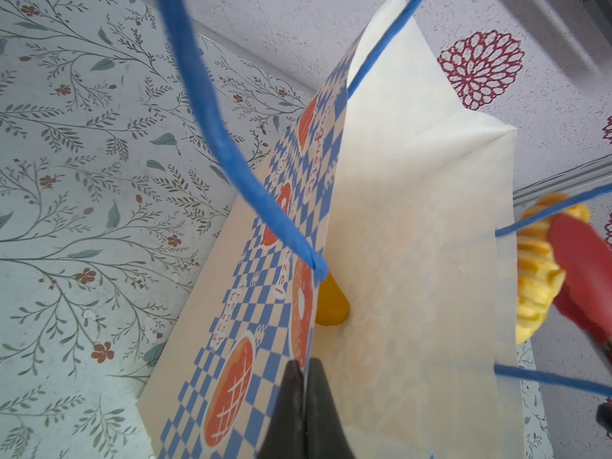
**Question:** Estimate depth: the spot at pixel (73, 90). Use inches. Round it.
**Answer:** Around 12 inches.

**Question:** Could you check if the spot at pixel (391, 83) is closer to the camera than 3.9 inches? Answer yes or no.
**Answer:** No

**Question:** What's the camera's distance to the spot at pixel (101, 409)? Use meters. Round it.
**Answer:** The camera is 0.25 meters from the spot at pixel (101, 409).

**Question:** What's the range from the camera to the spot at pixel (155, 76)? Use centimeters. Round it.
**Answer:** Depth: 37 centimeters.

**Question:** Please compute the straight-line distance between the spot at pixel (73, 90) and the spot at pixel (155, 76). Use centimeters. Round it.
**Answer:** Somewhere around 10 centimeters.

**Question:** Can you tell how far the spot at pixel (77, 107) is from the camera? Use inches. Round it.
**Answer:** 12 inches, roughly.

